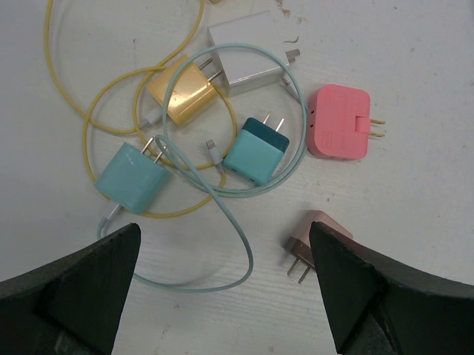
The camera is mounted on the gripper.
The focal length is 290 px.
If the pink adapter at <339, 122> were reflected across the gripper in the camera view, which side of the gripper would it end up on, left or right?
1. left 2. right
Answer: 1
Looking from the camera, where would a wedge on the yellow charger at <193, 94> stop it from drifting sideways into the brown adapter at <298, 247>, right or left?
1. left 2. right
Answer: 2
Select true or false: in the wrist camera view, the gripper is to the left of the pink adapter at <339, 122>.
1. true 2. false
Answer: 1
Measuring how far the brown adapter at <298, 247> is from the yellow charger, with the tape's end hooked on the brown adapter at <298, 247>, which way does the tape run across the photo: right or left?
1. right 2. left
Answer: 2
